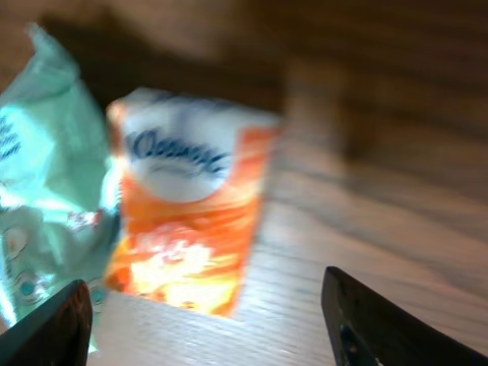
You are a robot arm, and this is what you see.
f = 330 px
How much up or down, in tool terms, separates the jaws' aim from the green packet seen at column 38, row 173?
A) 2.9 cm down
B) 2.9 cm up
B

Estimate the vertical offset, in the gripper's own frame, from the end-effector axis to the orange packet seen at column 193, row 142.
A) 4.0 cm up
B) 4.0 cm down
A

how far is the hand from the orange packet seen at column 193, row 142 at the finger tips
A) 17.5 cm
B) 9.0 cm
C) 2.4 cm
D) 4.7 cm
D

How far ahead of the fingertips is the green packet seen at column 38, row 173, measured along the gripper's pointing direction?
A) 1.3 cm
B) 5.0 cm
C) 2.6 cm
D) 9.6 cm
C

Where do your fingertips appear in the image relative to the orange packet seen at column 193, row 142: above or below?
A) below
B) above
A

